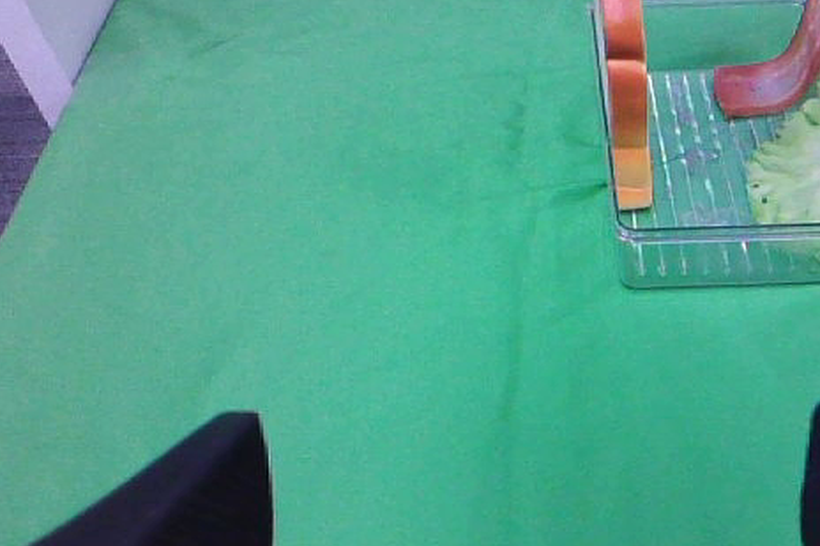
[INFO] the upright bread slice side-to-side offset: right: 1.8 inches
